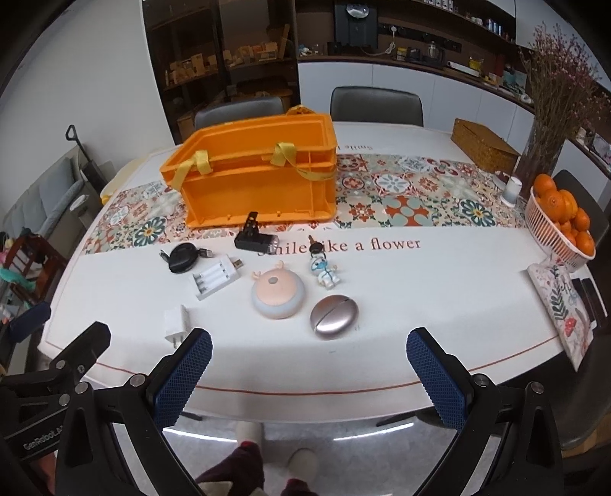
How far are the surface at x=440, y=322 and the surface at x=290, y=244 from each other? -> 26.2 cm
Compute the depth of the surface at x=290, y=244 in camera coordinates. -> 38.7 cm
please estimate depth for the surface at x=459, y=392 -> 6.2 cm
